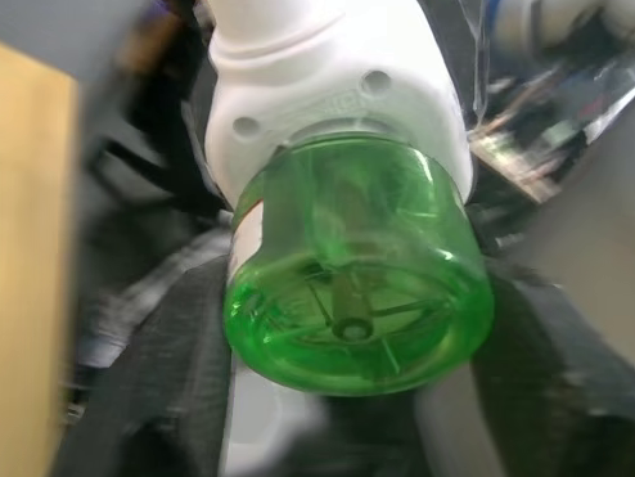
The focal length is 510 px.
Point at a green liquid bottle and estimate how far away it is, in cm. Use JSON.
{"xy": [360, 296], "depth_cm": 7.2}
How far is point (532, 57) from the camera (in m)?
0.30
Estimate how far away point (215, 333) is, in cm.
7.1
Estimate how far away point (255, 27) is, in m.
0.09
